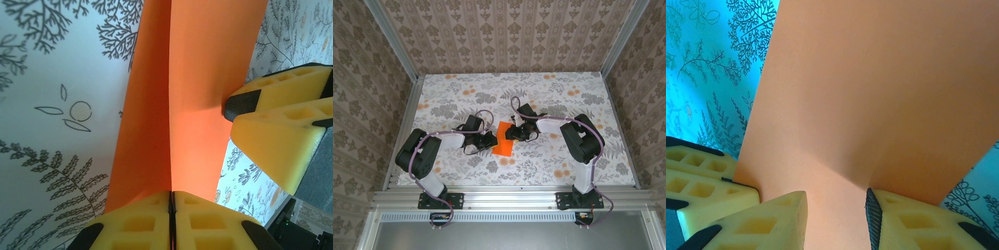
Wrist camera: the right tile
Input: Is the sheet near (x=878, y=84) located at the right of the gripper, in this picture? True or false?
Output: true
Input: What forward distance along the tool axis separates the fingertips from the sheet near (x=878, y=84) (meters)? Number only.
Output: 0.007
